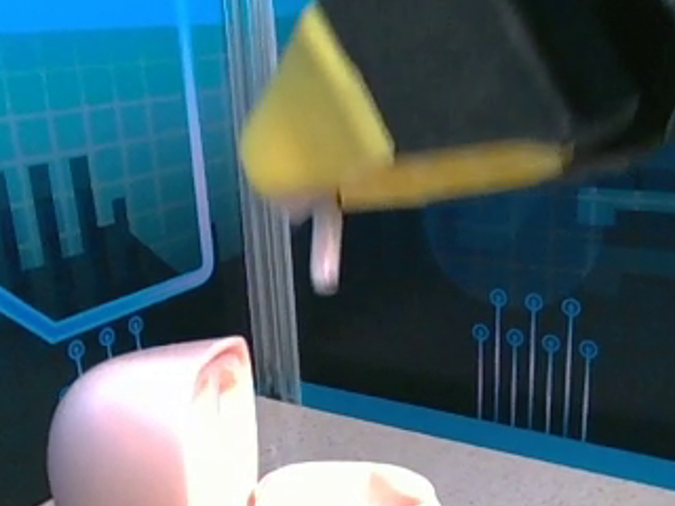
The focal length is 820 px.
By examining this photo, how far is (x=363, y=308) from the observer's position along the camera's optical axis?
0.91m

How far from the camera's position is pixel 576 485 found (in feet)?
2.29

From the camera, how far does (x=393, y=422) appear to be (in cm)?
87.3

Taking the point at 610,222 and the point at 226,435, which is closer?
the point at 226,435

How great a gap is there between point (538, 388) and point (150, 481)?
78.5 centimetres

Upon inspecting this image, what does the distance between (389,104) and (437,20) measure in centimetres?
1.7

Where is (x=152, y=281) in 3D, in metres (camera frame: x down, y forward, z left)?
(0.029, 0.820, 0.184)

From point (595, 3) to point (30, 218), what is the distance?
0.63m

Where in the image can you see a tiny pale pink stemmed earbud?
[328, 245]

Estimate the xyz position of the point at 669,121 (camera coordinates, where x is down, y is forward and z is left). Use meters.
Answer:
(-0.025, 0.157, -0.063)

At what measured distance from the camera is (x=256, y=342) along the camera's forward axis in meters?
0.96

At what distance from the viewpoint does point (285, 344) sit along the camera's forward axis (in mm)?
954

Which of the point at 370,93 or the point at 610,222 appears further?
the point at 610,222

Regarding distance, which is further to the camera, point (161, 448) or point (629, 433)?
point (629, 433)

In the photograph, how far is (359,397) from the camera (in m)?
0.93

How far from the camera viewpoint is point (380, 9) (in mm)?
157

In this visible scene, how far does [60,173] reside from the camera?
2.357 feet

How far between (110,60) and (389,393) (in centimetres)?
45.2
